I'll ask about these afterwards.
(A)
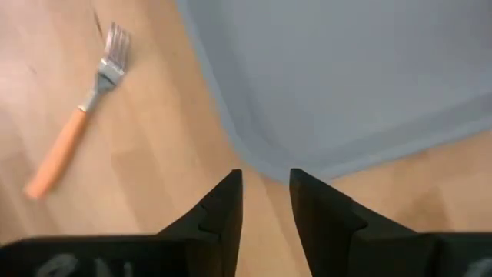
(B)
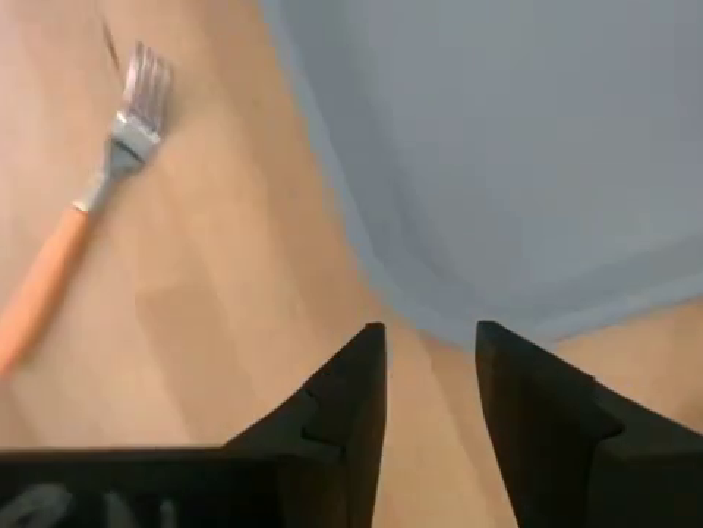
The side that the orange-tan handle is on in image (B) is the left.
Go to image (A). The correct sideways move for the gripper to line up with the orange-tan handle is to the left.
